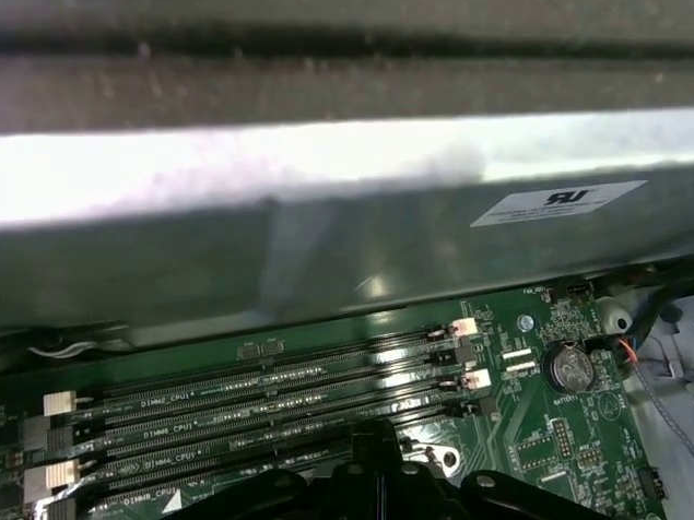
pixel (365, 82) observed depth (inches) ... 1.1
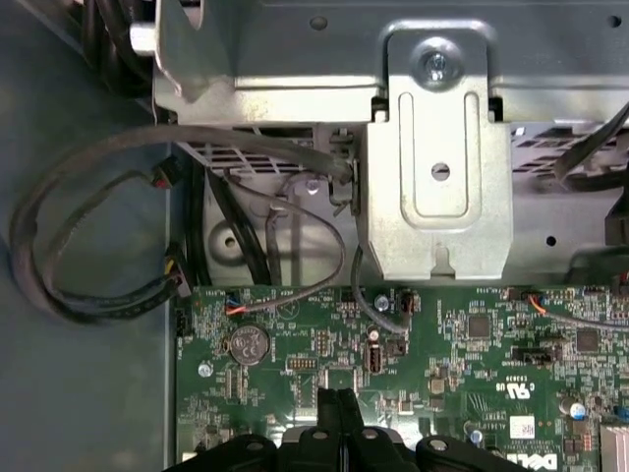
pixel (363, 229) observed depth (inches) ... 5.4
